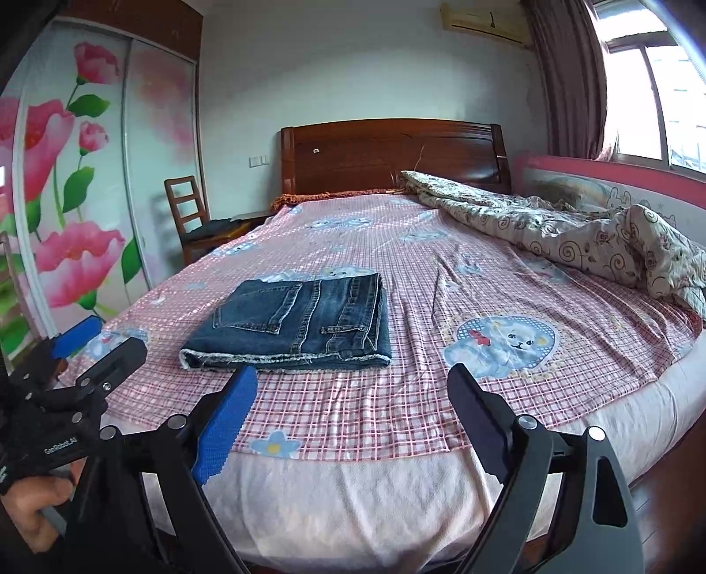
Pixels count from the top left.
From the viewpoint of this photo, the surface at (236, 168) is 1.99 metres away.
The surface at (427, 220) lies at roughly 1.07 metres from the camera.
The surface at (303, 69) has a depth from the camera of 1.63 metres.
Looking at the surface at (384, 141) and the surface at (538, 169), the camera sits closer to the surface at (538, 169).
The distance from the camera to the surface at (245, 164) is 1.97 metres.
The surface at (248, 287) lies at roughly 0.48 metres from the camera.
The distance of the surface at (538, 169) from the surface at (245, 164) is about 2.27 metres.
